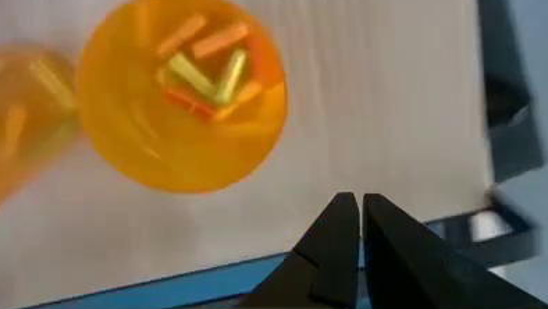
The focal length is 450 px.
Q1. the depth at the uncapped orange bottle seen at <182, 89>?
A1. approximately 14.2 centimeters

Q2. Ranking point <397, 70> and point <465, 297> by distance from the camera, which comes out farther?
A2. point <397, 70>

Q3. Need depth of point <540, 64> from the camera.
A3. approximately 111.2 centimeters

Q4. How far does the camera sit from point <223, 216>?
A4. approximately 17.4 centimeters

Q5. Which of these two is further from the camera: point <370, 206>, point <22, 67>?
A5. point <22, 67>

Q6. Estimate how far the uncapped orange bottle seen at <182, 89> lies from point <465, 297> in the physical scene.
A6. approximately 10.6 centimeters

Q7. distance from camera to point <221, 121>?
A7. approximately 14.5 centimeters

